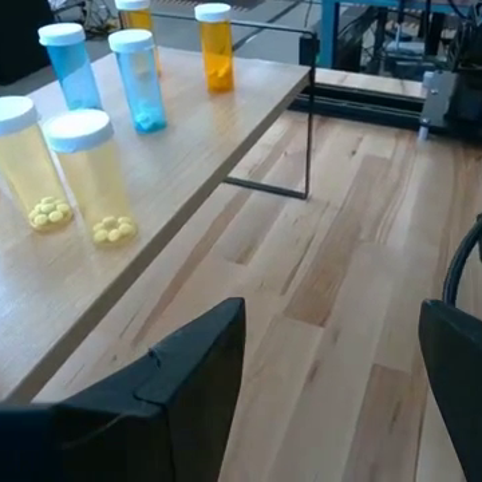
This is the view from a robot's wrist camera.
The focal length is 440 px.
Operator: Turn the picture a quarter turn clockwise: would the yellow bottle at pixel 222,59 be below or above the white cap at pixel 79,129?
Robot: Below.
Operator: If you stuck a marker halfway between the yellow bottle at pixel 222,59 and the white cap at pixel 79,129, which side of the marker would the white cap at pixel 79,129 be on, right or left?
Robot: Left.
